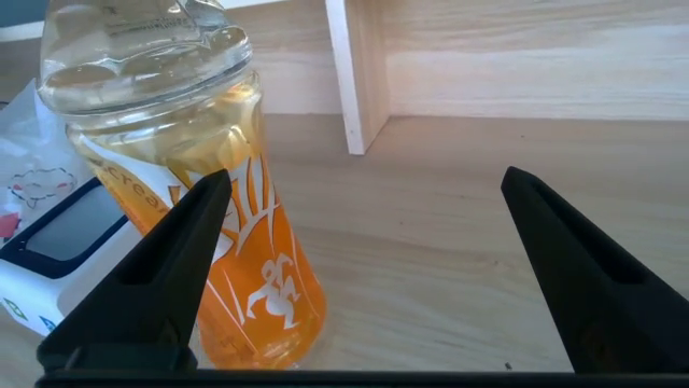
[request] What's the depth of point (473, 210) in this frame? Use cm. A rough figure will do. Don't use digits.
[reply] Twenty-eight centimetres
[request] If I'm looking through this camera, how far away is point (624, 291)? Use cm. A rough figure will do. Don't use digits.
[reply] Seven centimetres
[request] what is distance of point (468, 241) to the camera
Use cm. A rough figure will do. Don't use digits.
[reply] Twenty-five centimetres
[request] In this picture, how far from the camera is point (281, 84)? Use cm. A rough figure will do. Don't use digits.
[reply] Forty-six centimetres
[request] Who is nearer to the camera, point (483, 250) or point (550, 146)?
[reply] Point (483, 250)
